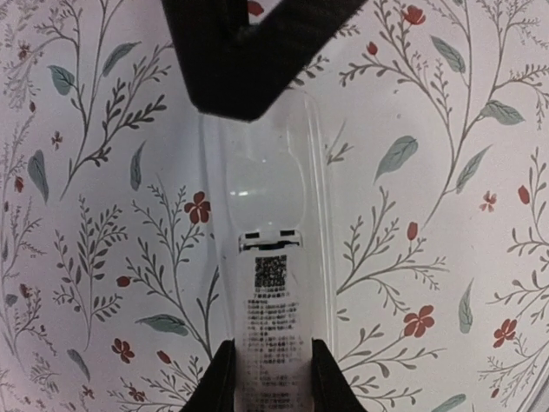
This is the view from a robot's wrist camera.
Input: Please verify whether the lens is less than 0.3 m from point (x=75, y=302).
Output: yes
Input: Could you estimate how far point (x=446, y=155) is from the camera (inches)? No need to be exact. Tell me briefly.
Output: Point (x=446, y=155) appears at a camera distance of 5 in.
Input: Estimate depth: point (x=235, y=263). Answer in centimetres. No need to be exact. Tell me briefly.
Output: Point (x=235, y=263) lies at roughly 14 cm from the camera.
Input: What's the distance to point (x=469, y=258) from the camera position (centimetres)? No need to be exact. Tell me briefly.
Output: In this image, the depth of point (x=469, y=258) is roughly 12 cm.
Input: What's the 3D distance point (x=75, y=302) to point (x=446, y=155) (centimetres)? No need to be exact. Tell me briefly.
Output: As the crow flies, point (x=75, y=302) to point (x=446, y=155) is 22 cm.
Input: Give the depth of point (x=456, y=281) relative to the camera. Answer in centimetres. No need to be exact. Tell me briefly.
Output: Measured from the camera, point (x=456, y=281) is 13 cm away.
